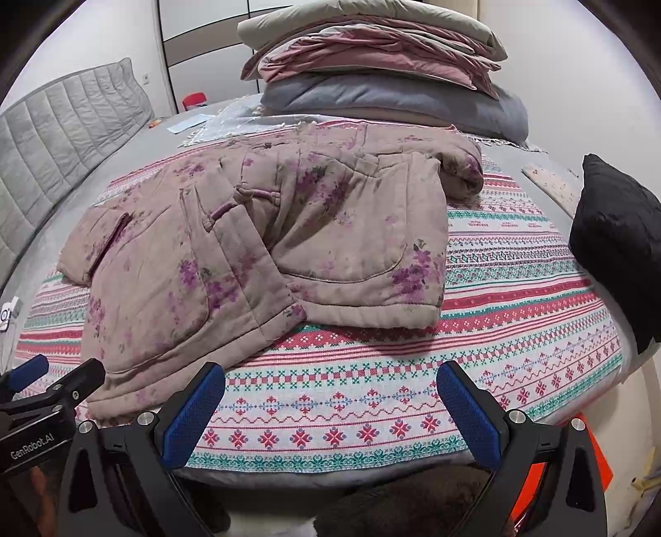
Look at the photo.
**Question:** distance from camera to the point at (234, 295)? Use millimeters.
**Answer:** 228 mm

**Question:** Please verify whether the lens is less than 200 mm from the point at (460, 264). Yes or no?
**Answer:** no

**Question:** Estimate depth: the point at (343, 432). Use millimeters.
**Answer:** 194 mm

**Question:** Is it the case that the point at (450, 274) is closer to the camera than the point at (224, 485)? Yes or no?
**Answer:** no

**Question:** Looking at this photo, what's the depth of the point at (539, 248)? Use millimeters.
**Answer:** 317 mm

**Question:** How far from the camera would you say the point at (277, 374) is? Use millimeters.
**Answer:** 226 mm

